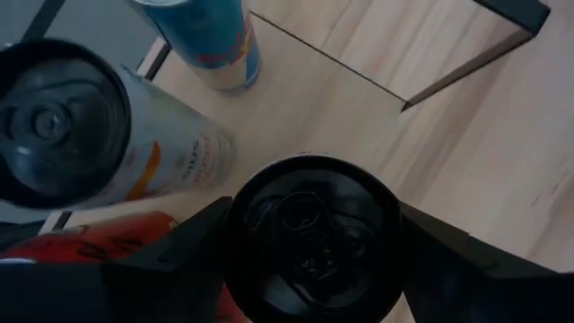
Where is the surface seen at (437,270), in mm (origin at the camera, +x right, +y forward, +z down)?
(38, 75, 28)

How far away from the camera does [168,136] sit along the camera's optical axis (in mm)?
111

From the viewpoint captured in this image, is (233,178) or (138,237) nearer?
(138,237)

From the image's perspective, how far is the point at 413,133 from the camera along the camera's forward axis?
28.6cm

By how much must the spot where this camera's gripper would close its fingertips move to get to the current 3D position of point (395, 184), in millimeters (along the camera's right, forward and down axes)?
(94, 175, 1)

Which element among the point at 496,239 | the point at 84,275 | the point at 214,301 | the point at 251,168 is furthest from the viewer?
the point at 496,239

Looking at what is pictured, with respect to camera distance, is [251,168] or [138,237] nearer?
[138,237]

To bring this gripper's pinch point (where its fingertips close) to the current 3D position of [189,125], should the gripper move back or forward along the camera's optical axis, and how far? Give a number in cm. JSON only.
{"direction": "forward", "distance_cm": 2.6}

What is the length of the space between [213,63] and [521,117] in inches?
11.67

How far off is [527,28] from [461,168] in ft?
0.66

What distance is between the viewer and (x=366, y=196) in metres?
0.08

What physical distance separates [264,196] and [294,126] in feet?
0.54

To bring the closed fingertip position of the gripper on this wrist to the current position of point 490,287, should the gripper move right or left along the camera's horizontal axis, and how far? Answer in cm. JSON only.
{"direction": "right", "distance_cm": 3.1}

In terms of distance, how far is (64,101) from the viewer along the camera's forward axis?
0.296 feet

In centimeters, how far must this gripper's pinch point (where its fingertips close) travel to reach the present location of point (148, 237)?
12.7

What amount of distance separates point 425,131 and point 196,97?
0.22 meters

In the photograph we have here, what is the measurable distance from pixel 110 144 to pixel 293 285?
0.233 ft

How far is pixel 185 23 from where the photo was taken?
126 millimetres

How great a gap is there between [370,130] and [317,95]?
0.05 metres

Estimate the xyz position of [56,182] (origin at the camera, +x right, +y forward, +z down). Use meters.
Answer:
(-0.073, 0.090, 0.006)

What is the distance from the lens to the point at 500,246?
0.28m

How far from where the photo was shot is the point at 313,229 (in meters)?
0.08

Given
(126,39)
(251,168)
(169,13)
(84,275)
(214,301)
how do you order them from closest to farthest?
(84,275), (214,301), (169,13), (251,168), (126,39)

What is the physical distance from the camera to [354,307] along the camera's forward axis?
8.4 cm

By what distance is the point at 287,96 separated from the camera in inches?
9.60

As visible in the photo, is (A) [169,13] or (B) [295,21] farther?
(B) [295,21]

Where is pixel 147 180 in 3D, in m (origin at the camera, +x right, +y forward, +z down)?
(-0.053, 0.108, 0.006)
